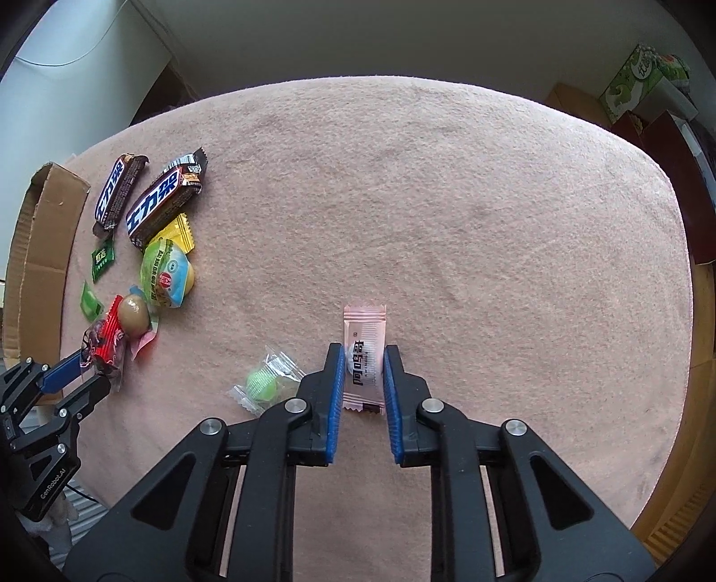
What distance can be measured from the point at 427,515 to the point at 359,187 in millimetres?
183

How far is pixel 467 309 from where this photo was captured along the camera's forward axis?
124 mm

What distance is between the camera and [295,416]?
2.77 inches

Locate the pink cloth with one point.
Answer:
[448, 202]

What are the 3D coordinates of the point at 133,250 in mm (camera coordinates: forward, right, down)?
(152, -166, -24)

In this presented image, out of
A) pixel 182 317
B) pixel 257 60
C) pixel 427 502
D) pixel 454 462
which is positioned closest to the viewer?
pixel 454 462

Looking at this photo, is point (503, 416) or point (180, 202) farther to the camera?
point (180, 202)

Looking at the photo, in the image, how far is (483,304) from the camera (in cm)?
12.3

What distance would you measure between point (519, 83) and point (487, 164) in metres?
0.633

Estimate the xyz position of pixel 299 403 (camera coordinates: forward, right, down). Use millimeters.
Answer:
(76, -18, 36)

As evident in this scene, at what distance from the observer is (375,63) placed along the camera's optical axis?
501mm

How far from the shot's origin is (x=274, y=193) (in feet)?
0.469

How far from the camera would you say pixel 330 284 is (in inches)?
5.22

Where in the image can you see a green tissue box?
(636, 85)

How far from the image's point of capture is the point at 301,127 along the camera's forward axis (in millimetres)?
148

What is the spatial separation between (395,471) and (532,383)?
82 mm

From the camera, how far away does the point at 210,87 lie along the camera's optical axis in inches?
21.77

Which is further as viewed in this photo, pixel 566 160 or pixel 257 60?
pixel 257 60

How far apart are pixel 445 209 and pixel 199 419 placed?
0.182 metres

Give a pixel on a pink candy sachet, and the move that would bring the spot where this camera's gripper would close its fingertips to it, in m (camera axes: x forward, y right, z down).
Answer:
[364, 331], offset (-0.003, 0.001, -0.014)
